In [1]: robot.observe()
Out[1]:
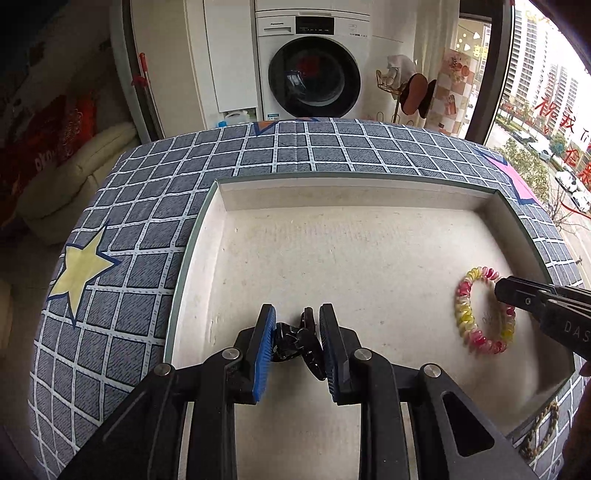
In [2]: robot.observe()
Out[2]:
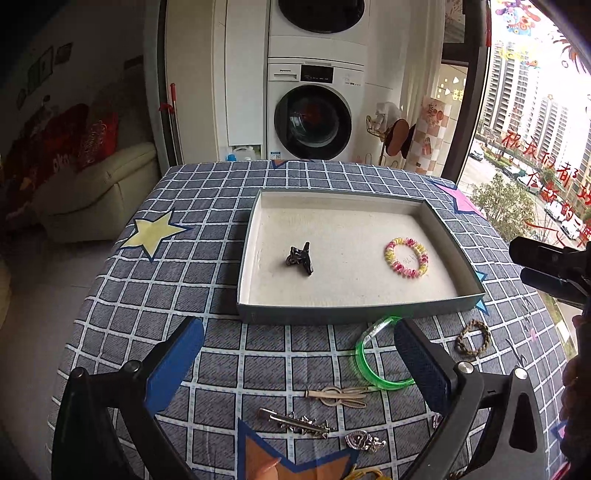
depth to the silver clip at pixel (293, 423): 14.5 cm.
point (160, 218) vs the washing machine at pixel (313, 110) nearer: Point (160, 218).
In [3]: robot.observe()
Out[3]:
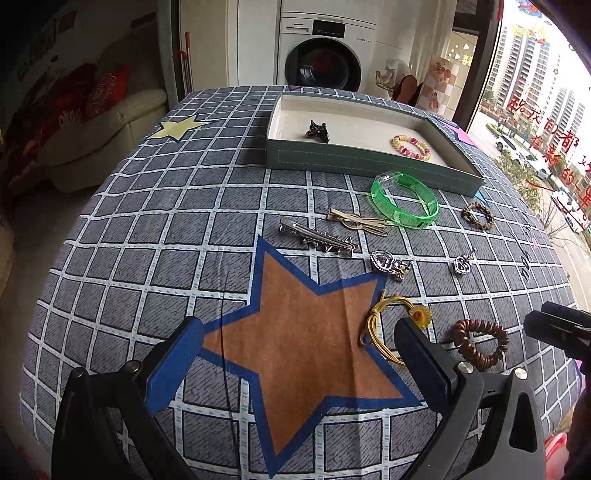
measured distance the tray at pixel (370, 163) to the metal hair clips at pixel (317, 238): 11.7 cm.
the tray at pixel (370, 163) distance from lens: 22.4 cm.
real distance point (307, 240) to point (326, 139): 16.8 cm.
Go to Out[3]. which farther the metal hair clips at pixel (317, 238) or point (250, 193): Point (250, 193).
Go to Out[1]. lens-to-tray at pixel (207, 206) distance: 15.5 cm.
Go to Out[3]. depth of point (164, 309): 13.6 cm.
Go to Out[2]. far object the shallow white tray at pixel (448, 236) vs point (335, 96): Point (335, 96).
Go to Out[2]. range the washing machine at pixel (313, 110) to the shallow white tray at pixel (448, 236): 117.2 cm.
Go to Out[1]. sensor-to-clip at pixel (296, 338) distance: 11.4 cm.
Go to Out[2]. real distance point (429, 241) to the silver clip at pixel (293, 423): 31.7 cm.
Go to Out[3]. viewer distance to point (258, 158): 24.9 cm.
